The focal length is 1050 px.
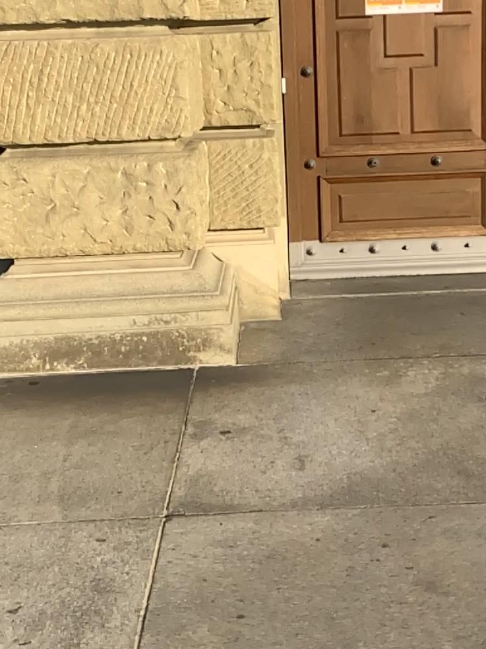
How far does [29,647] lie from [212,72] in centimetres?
284

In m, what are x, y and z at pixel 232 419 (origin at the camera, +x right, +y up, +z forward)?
(-0.04, -0.36, 4.02)

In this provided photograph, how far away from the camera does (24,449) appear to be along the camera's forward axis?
12.6 feet

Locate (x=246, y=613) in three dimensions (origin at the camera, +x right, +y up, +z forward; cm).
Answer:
(1, -73, 276)

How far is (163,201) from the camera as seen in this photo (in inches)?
180

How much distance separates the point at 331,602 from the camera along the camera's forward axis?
278cm

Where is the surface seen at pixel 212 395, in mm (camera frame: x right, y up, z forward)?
(-122, -281, 4295)

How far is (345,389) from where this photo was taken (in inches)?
168

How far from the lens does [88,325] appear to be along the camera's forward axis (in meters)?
4.40

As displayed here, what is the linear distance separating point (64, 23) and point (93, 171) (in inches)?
25.4

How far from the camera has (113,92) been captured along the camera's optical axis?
4.46m

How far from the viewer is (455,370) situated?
4386 mm

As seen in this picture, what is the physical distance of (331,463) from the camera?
11.8 ft

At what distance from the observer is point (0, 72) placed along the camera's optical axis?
14.7 ft
